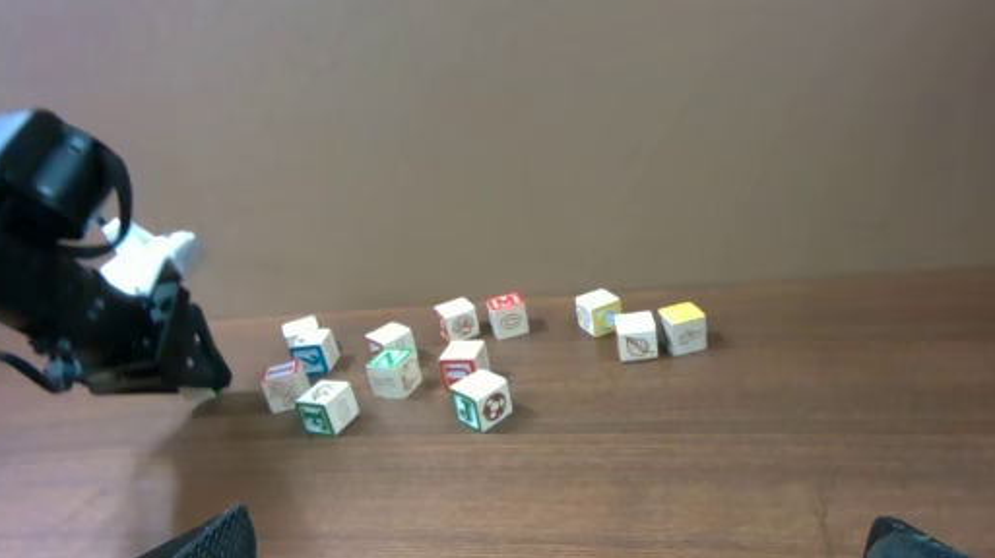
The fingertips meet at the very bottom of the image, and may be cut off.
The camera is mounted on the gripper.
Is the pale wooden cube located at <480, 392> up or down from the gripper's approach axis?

down

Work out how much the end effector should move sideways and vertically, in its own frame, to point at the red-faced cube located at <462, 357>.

77 millimeters to the left and 161 millimeters down

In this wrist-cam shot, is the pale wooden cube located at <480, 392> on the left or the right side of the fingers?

left

